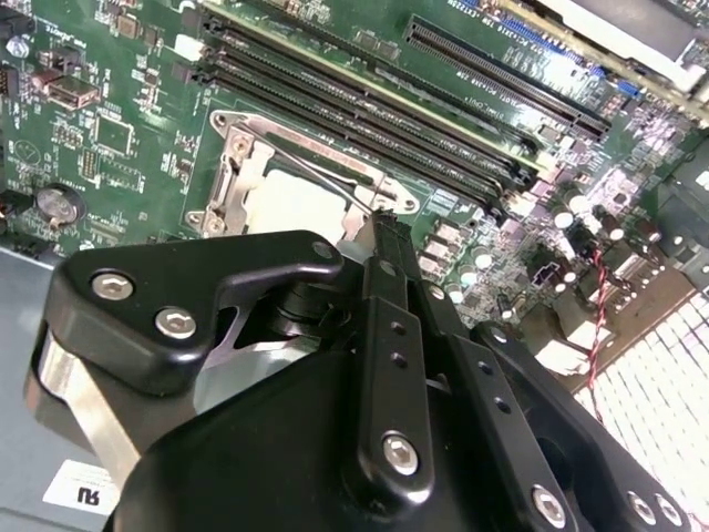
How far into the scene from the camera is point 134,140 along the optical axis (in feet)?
0.67

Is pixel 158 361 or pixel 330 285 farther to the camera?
pixel 330 285

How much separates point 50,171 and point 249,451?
21.9cm

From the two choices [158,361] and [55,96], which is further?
[55,96]

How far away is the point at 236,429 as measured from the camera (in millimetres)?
64

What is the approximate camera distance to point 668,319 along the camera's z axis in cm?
18.8

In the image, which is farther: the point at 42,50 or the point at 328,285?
the point at 42,50

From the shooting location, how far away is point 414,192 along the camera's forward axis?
20.6 centimetres

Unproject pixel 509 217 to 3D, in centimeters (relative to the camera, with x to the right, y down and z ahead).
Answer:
(6.7, -1.9, 18.9)

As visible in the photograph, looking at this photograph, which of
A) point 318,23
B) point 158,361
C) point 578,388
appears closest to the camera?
point 158,361

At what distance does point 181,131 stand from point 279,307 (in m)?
0.13

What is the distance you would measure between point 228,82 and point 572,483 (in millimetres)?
178

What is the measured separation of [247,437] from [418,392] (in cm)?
3.1

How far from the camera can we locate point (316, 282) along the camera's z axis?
110 mm

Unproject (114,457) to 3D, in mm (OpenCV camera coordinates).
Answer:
(-37, 30, 68)

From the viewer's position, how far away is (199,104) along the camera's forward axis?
19.1cm

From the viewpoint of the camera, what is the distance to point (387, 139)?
191 millimetres

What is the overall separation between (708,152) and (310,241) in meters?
0.17

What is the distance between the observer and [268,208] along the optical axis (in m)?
0.21

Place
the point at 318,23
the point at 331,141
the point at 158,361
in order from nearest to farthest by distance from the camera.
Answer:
the point at 158,361 < the point at 318,23 < the point at 331,141

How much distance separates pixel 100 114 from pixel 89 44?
0.03m

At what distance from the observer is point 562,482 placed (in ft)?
0.30

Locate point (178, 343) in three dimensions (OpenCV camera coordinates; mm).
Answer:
(-28, 13, 70)
